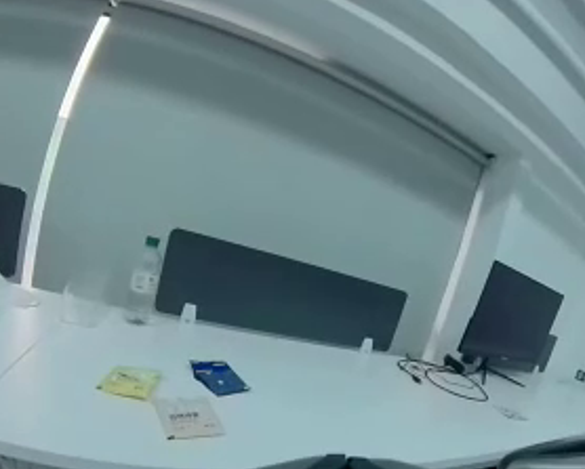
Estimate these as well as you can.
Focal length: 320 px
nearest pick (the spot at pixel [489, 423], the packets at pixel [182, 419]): the packets at pixel [182, 419]
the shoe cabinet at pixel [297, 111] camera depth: not in the image
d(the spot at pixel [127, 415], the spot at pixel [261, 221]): 0.868 m
